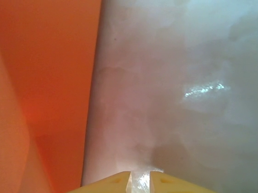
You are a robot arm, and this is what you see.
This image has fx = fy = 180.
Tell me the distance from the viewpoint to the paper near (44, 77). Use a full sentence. From the viewpoint of this photo, the paper near (44, 77) is 114 millimeters away.
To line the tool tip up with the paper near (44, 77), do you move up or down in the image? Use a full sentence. To point right at the paper near (44, 77), the image-frame shift for the gripper is up.
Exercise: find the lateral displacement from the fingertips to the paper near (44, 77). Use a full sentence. Taken left-right from the claw, the paper near (44, 77) is located 61 millimeters left.
